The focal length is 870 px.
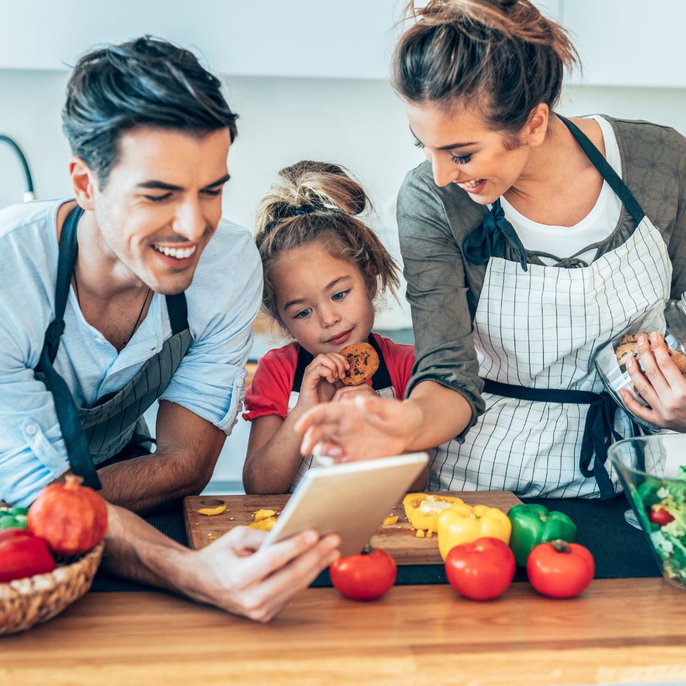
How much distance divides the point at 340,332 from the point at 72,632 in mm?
979

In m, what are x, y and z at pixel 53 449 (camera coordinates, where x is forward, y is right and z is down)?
(1.42, -0.48, 0.18)

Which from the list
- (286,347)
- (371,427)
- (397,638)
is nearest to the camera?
(397,638)

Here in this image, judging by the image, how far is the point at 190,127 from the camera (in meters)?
1.40

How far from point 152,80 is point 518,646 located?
1.00 m

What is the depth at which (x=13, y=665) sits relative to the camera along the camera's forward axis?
993 mm

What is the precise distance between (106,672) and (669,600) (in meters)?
0.77

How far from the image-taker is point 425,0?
8.79 feet

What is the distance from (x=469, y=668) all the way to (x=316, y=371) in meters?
0.91

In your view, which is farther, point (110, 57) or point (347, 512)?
point (110, 57)

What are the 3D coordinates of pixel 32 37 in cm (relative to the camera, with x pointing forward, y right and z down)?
(262, -94, -92)

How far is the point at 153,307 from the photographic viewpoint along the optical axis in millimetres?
1659

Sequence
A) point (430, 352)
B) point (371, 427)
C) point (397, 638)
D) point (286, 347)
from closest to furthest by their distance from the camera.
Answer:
point (397, 638) < point (371, 427) < point (430, 352) < point (286, 347)

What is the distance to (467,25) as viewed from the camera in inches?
57.1

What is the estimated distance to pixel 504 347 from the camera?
1735 millimetres

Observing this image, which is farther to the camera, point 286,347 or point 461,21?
point 286,347

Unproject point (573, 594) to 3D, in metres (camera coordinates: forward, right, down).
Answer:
(1.20, 0.32, 0.35)

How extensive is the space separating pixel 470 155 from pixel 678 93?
7.36ft

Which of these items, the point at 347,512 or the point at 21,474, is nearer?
the point at 347,512

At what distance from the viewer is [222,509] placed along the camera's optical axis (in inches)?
59.9

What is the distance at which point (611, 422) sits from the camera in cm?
173

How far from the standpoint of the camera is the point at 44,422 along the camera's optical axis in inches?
57.0

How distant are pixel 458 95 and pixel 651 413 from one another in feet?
2.13
